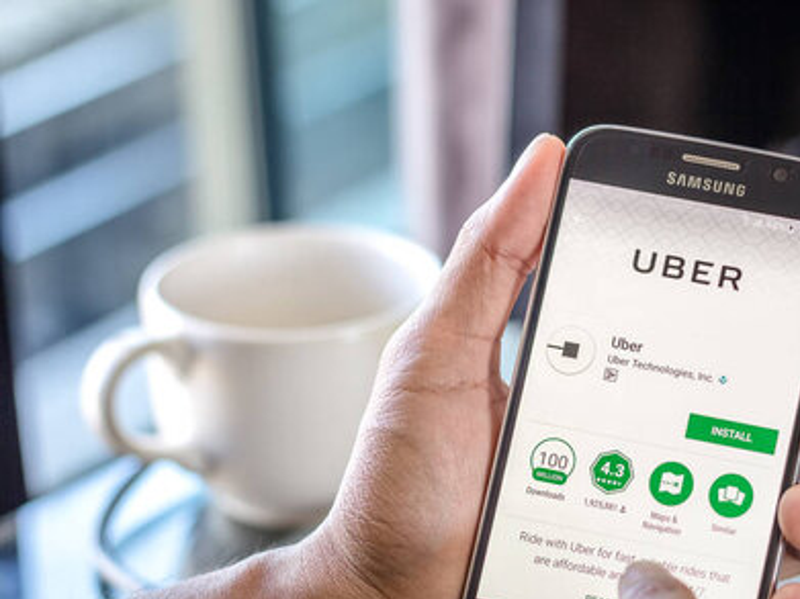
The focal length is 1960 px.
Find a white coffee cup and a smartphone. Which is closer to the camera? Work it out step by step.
White coffee cup: at (262, 360), depth ~ 56.6 cm
Smartphone: at (647, 416), depth ~ 51.0 cm
Compare the depths: 51.0 < 56.6
Closer: smartphone
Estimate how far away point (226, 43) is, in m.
0.774
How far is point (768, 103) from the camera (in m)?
0.638
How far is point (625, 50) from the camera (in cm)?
63.4
